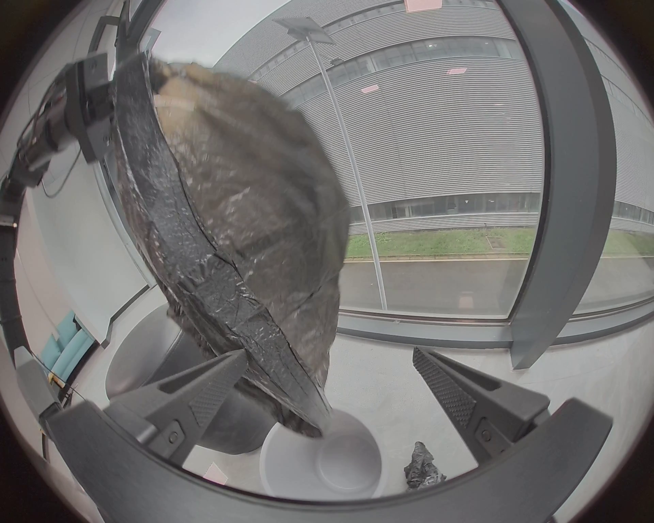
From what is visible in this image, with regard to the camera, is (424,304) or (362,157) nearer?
(362,157)

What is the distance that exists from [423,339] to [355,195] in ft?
1.59

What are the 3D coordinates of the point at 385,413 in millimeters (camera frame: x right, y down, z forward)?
(166, 425, 393)

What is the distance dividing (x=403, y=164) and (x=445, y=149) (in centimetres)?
9.7

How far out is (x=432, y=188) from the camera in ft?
1.13

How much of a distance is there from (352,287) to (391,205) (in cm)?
32.7

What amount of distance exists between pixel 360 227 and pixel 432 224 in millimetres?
192

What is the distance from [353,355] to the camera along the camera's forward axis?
58.4cm

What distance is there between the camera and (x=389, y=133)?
0.32m

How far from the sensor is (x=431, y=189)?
0.35 metres

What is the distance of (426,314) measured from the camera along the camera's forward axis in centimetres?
55.2

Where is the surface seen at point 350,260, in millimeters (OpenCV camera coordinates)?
(78, -8, 567)

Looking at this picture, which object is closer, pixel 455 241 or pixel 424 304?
pixel 455 241

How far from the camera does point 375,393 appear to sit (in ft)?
1.48

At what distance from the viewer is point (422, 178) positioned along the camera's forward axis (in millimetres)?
343

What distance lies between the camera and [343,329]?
2.150 feet

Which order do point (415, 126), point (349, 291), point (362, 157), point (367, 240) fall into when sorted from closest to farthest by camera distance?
point (415, 126)
point (362, 157)
point (367, 240)
point (349, 291)

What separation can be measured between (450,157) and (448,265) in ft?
0.91

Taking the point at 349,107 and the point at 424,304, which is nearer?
the point at 349,107

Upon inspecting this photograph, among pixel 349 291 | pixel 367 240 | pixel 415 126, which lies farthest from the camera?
pixel 349 291

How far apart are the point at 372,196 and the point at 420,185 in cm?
12.0

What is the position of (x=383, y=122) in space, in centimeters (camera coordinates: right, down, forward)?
(12.2, -30.3, 30.7)

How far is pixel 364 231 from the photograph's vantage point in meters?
0.49
